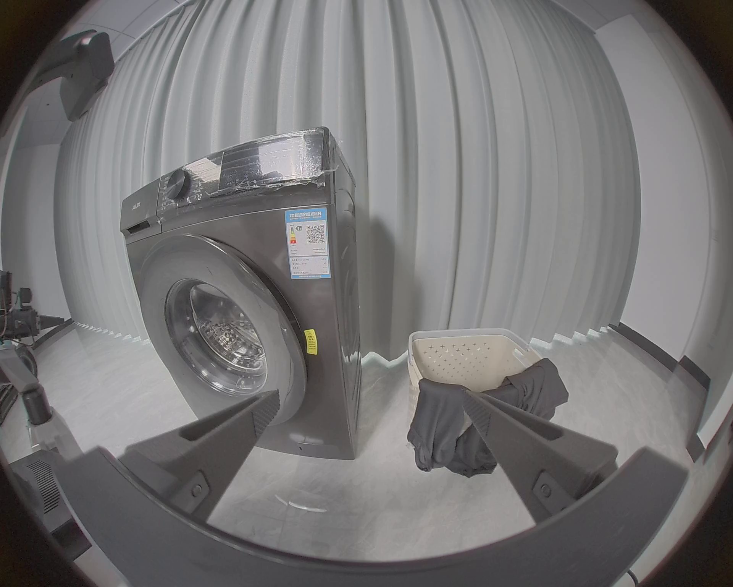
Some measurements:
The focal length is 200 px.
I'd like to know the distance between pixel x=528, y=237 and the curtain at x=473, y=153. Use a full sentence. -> Taking depth into account, pixel x=528, y=237 and the curtain at x=473, y=153 are 19.9 in apart.
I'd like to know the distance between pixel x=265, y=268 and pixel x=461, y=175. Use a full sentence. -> Taking depth into account, pixel x=265, y=268 and pixel x=461, y=175 are 33.7 in apart.
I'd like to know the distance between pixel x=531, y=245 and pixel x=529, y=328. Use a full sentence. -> Taking depth into account, pixel x=531, y=245 and pixel x=529, y=328 are 18.3 in apart.
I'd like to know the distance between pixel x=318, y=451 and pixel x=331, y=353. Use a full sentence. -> Taking depth into account, pixel x=318, y=451 and pixel x=331, y=353 are 15.8 in apart.
